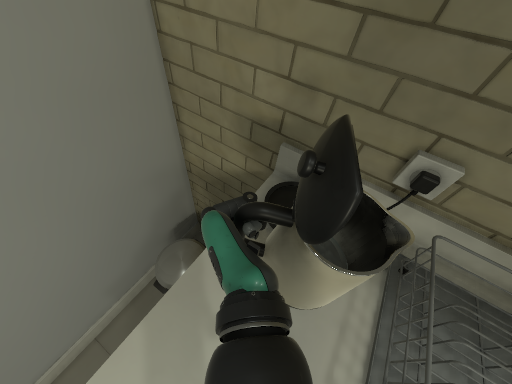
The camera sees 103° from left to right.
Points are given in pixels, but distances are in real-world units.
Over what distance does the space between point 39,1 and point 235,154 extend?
1.767 ft

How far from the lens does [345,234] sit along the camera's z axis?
353 millimetres

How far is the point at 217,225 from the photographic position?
22.8cm

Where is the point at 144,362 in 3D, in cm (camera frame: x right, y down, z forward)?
(-18.3, 27.9, 33.2)

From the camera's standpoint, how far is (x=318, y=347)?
0.37 metres

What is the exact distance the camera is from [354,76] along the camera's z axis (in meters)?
0.40

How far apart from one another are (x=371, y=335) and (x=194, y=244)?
0.81 metres

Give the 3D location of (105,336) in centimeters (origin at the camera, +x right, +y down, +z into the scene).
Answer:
(-77.3, 74.2, 104.0)

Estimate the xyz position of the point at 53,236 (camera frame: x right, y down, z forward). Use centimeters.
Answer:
(-62.5, 13.7, 62.4)

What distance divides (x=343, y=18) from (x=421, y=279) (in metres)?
0.57

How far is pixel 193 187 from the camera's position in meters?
1.11

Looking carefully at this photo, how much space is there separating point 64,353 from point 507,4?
5.448ft

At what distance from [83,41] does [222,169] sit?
525mm

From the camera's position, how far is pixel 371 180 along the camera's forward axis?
0.51 metres

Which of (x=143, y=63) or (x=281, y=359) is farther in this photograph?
(x=143, y=63)

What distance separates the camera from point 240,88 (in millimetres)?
553

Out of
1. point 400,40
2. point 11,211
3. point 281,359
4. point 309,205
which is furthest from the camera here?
point 11,211

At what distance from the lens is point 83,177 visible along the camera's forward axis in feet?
2.02

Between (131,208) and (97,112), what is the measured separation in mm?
406

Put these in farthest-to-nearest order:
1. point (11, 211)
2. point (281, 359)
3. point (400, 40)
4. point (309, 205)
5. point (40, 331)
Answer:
point (40, 331) > point (11, 211) > point (400, 40) > point (309, 205) > point (281, 359)

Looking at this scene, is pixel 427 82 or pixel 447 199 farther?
pixel 447 199

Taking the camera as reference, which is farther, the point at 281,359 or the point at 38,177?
the point at 38,177

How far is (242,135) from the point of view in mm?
660
